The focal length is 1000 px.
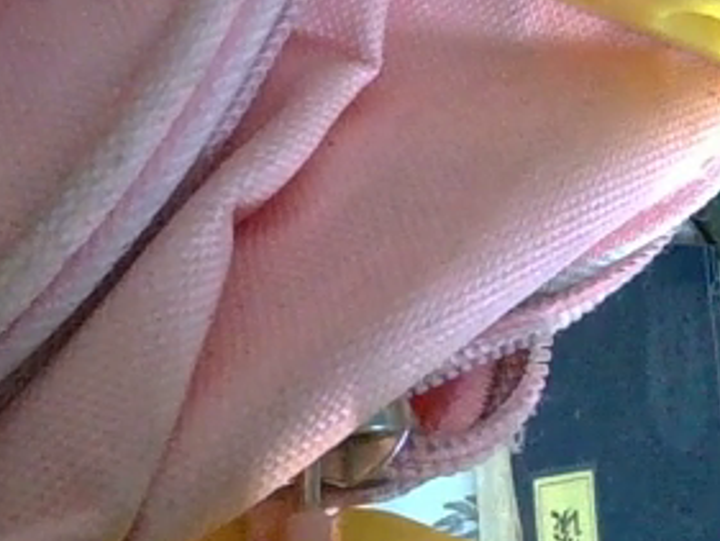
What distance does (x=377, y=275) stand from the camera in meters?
0.083

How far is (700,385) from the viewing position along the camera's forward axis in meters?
0.394

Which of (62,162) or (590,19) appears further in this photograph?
(590,19)

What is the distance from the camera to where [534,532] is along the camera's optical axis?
1.088 feet

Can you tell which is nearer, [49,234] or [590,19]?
[49,234]

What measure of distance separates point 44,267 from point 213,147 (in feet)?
0.061

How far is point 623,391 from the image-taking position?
0.365 metres

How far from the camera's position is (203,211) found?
0.082 meters

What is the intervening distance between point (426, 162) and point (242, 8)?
0.022 m

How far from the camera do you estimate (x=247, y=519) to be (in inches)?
3.29

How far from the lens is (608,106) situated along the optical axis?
97 mm

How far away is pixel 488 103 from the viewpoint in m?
0.097

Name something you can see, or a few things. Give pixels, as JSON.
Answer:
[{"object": "metal slider", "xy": [365, 447]}]

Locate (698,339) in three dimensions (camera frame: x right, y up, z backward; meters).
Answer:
(0.129, -0.026, -0.396)

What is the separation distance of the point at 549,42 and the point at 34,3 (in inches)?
1.99

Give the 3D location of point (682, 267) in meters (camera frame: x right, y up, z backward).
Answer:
(0.123, 0.002, -0.393)

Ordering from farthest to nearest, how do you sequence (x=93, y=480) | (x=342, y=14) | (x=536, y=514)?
(x=536, y=514)
(x=342, y=14)
(x=93, y=480)
